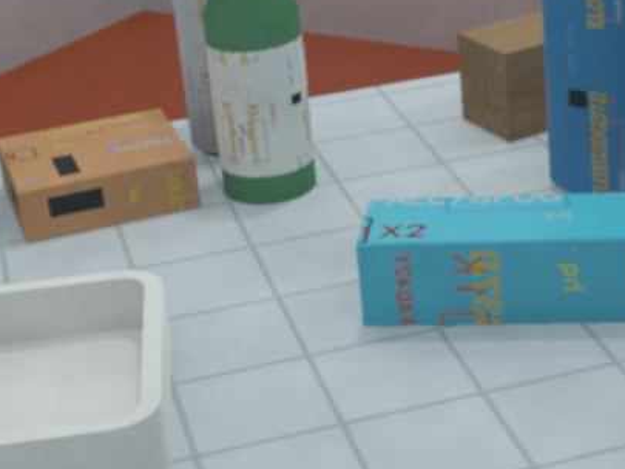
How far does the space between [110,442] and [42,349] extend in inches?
4.67

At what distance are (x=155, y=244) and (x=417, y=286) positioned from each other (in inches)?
6.29

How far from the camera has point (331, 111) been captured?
36.21 inches

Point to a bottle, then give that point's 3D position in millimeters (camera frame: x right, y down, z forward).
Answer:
(256,70), at (-27, -78, 782)

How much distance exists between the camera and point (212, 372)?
0.666m

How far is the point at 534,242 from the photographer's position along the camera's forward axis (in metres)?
0.658

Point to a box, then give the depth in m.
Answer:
[97, 175], 0.794 m

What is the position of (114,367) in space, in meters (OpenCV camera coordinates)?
(-0.079, 0.054, 0.671)

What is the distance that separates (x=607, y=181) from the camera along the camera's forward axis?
76.2 centimetres

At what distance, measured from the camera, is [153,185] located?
80.4 cm

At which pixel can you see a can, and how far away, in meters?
[614,59], 0.736 meters

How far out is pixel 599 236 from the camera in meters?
0.655

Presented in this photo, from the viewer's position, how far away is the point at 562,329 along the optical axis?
669mm

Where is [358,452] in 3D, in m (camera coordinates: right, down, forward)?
(0.017, 0.079, 0.602)

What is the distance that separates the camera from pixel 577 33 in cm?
73.7
